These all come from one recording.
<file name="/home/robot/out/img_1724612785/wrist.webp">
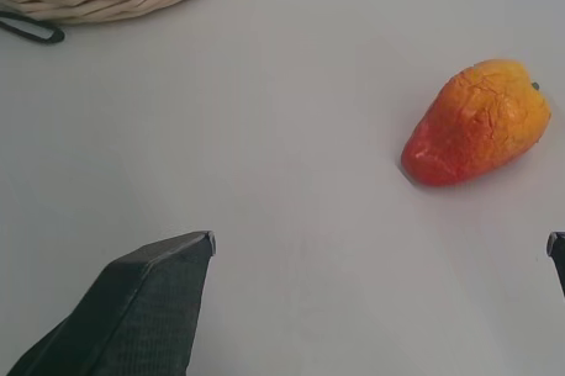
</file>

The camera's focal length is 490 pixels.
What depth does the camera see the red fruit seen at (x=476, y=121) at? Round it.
8 inches
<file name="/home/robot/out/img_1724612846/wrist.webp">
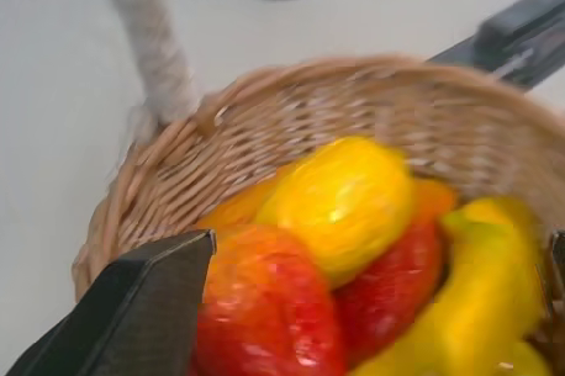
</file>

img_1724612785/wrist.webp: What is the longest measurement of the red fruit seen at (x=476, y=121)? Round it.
3 inches
